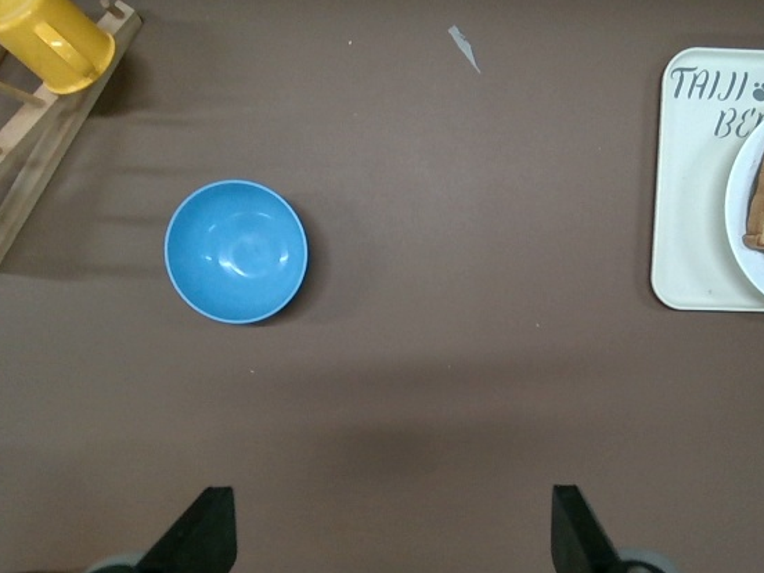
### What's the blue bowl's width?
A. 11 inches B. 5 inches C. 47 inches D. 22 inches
B

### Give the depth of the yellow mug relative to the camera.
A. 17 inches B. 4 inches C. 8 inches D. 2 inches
A

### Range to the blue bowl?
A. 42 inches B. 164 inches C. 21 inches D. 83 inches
C

